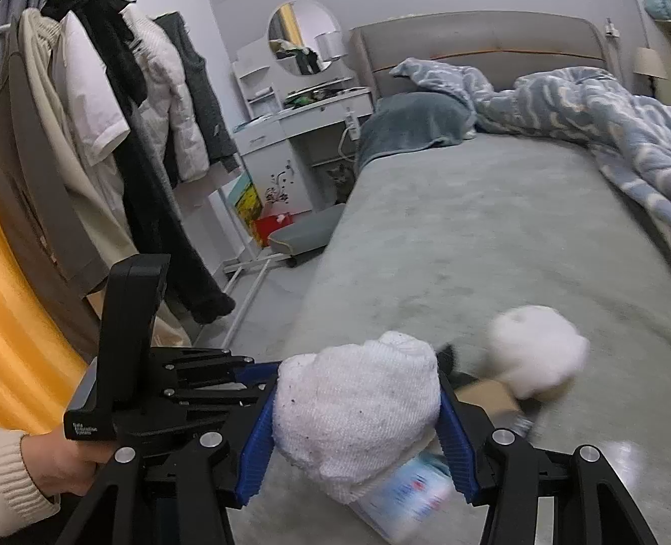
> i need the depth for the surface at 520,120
72.7 centimeters
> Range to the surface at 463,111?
86.3 centimeters
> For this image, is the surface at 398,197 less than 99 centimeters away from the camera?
yes
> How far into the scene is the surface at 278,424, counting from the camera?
9.0 centimeters
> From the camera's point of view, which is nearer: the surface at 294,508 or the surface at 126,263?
the surface at 126,263
